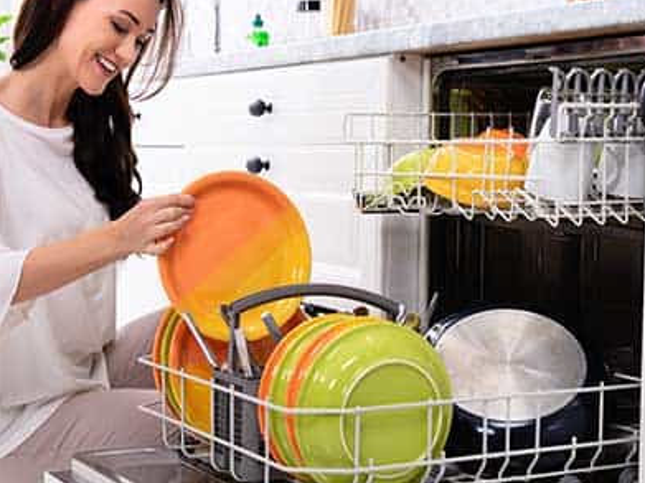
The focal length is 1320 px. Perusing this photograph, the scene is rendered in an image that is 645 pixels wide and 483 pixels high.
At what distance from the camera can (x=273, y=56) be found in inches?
94.2

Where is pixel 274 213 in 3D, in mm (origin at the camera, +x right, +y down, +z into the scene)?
(-61, -36, 1687)

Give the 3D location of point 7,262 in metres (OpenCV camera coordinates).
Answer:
(-0.42, 0.03, 1.76)

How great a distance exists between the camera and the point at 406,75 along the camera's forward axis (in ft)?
6.60

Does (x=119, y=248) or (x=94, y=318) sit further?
(x=94, y=318)

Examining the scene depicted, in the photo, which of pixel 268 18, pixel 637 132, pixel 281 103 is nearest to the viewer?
pixel 637 132

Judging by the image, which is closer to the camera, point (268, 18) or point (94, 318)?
point (94, 318)

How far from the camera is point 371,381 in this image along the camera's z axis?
51.6 inches

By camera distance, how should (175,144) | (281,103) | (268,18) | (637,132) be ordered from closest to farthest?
(637,132)
(281,103)
(175,144)
(268,18)

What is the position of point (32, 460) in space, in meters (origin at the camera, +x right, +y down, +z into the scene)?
(-0.44, 0.33, 1.98)

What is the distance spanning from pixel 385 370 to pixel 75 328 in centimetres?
92

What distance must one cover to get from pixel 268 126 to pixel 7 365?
70 cm

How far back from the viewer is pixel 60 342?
2096mm

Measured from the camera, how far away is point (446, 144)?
1.60 meters

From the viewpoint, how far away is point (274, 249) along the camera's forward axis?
66.4 inches

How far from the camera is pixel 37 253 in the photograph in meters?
1.75

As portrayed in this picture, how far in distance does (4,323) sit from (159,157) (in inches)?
46.1

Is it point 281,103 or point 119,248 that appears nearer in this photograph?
point 119,248

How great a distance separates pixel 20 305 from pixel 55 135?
28cm

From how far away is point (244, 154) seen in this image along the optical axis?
2.55 m

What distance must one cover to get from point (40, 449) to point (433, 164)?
2.49 ft

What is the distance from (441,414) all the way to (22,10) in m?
1.09

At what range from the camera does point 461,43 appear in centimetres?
185
